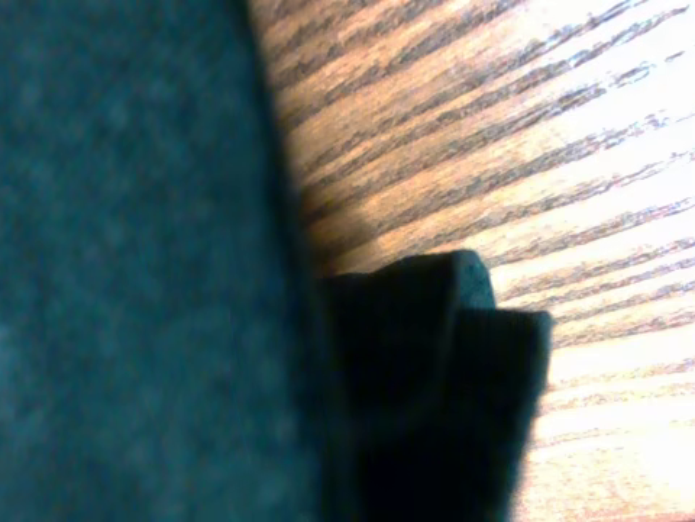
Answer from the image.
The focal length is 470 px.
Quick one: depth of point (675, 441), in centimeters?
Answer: approx. 12.6 centimeters
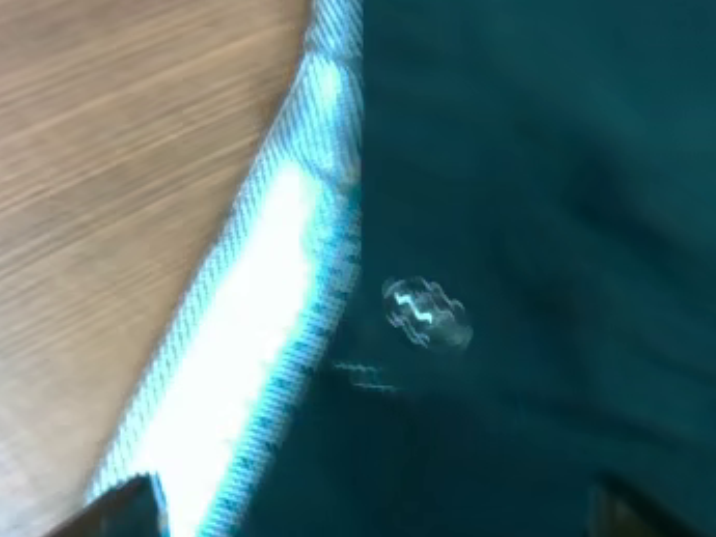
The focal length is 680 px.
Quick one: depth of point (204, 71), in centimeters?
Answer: approx. 17.8 centimeters
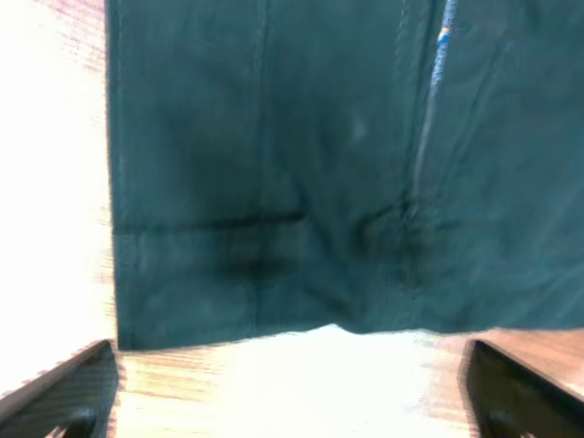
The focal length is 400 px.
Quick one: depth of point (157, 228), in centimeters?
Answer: approx. 13.3 centimeters
